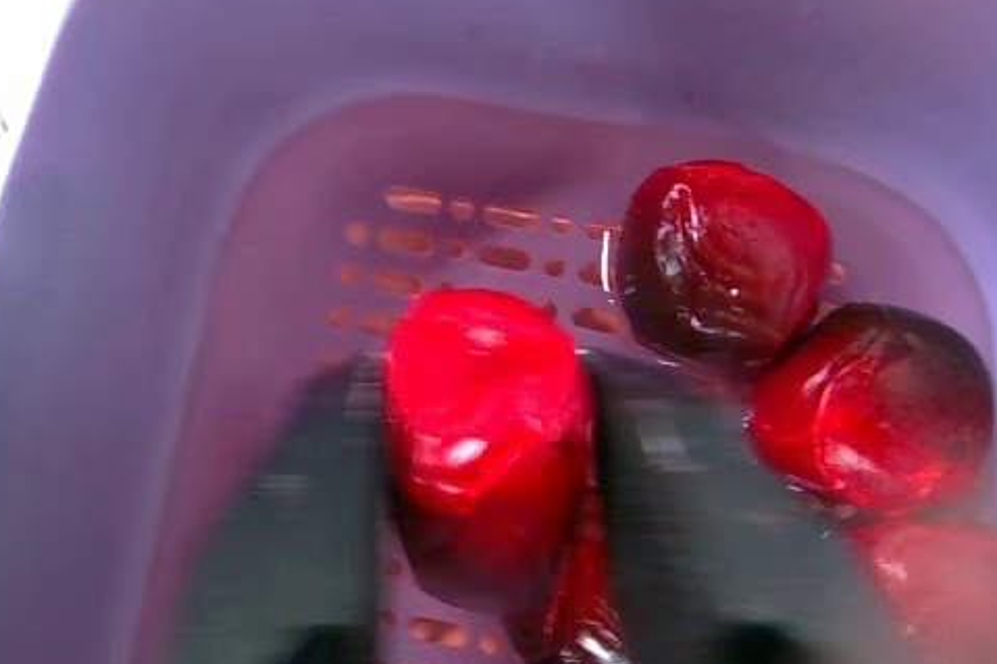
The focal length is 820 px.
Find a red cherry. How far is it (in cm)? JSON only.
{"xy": [877, 413], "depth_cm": 11.4}
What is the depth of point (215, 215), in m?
0.129
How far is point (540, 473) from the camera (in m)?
0.078
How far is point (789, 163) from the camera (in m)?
0.133
